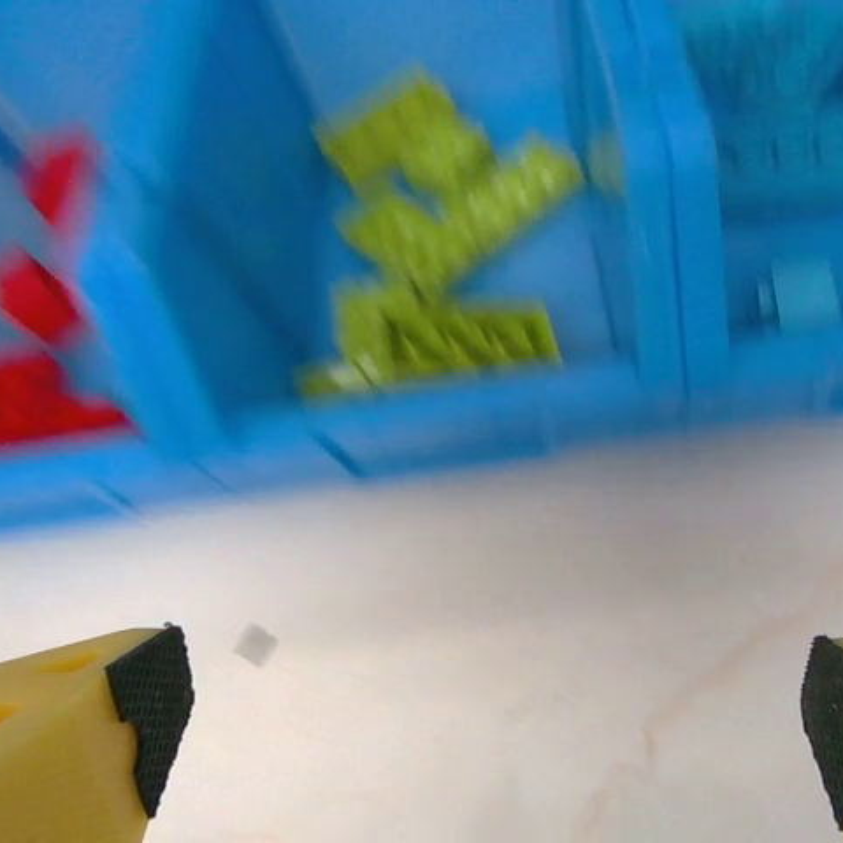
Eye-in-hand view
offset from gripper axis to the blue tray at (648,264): 4.0 centimeters to the right, 2.8 centimeters up.
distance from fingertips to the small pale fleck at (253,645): 17.4 centimeters.
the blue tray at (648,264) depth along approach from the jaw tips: 11.0 centimeters.
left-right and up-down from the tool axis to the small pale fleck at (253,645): 8.4 centimeters to the left, 10.5 centimeters down.
